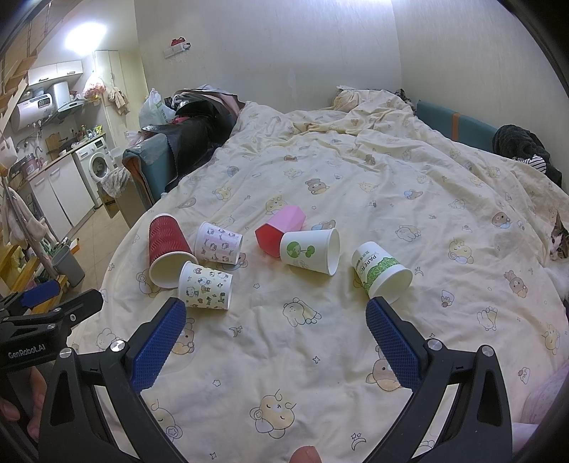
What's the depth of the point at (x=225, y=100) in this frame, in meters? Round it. Roughly 1.12 meters.
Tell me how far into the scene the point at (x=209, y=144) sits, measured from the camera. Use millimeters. That's 1008 millimeters.
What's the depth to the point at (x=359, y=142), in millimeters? Approximately 826 millimeters.
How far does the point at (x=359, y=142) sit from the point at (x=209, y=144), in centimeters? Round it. Roughly 72 centimeters.
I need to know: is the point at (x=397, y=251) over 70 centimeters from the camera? No
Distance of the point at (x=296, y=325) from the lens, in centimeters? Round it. I'd estimate 28 centimeters.
